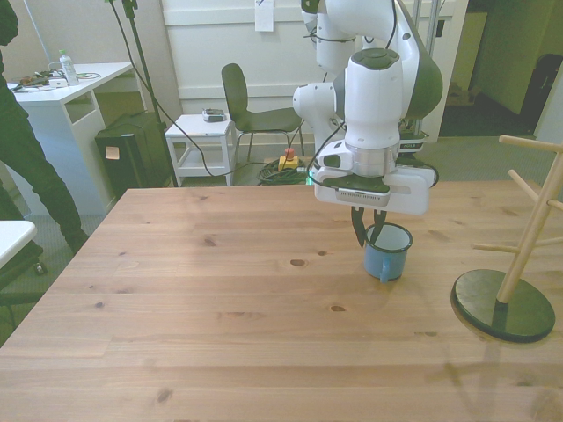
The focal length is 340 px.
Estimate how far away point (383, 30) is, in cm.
65.5
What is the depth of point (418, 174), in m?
0.548
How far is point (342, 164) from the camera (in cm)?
57.0
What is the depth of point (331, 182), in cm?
62.1
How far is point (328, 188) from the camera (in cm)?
62.7
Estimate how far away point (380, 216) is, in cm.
62.0
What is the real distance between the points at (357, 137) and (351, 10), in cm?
29.2
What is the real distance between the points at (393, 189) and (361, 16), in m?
0.343
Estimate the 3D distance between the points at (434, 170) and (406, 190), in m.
0.051
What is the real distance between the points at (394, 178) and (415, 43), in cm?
24.6
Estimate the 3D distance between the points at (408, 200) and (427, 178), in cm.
4.6
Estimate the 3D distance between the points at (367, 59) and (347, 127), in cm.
10.3
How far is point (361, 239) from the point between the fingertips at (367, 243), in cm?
1.7
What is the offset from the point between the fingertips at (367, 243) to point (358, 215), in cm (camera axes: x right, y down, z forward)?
-2.6, -5.6, -3.9
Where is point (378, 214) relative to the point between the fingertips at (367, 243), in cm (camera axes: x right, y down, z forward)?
0.6, -5.8, -5.9
